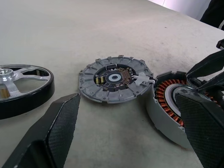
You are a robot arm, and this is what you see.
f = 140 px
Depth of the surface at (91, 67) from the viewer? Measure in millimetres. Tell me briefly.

From the lens, the surface at (91, 67) is about 167 mm away.

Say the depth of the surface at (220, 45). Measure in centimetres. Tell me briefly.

The camera sees the surface at (220, 45) at a depth of 20.3 cm.

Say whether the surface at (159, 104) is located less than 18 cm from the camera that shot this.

Yes.

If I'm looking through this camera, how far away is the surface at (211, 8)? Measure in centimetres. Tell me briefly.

The camera sees the surface at (211, 8) at a depth of 82.0 cm.

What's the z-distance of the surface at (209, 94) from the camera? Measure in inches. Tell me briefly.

The surface at (209, 94) sits 5.9 in from the camera.

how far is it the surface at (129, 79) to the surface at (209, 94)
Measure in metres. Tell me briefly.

distance from the surface at (129, 79) to the surface at (209, 94) is roughly 0.089 m

